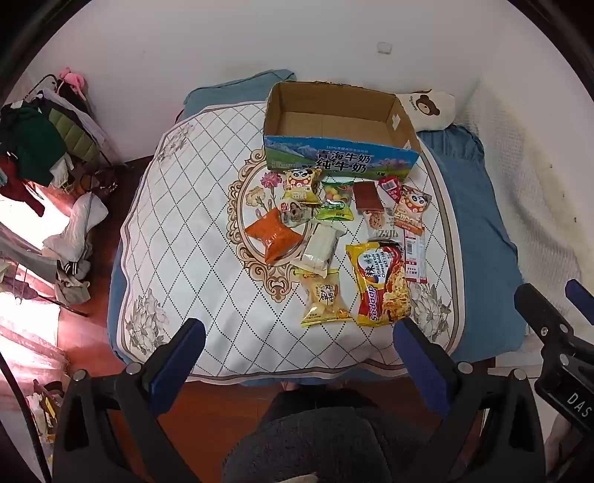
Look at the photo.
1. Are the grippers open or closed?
Both look open.
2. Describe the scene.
A table covered with a white patterned cloth holds an open cardboard box and a group of packaged snacks in front of it. Two dark robot grippers reach in from the bottom corners. Clothes hang on the left, and a plain white wall is behind the table.
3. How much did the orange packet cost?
The photo doesn't show its price, so I can't tell.
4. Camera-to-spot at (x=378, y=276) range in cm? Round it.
Depth: 40 centimeters.
